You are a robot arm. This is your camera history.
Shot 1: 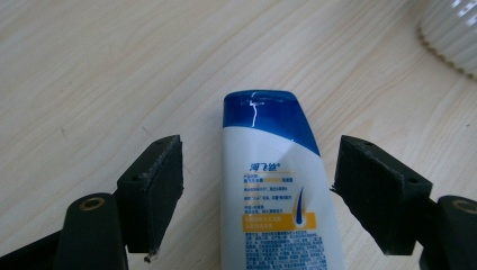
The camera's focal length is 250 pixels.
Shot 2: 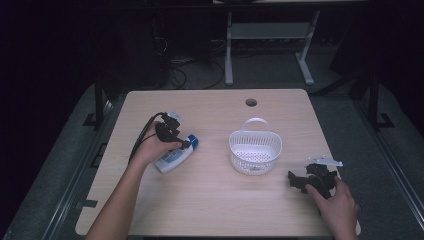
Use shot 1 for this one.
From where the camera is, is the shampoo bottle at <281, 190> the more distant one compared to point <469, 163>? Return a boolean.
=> false
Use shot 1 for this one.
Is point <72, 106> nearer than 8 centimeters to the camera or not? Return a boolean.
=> false
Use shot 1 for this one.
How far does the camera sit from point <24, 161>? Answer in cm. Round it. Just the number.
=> 15
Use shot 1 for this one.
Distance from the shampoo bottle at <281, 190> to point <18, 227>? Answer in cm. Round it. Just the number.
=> 15
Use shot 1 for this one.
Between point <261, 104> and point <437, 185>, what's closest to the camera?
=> point <261, 104>
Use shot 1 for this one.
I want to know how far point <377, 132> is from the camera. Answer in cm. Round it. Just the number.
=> 16
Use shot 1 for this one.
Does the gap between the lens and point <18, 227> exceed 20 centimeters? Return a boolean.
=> false
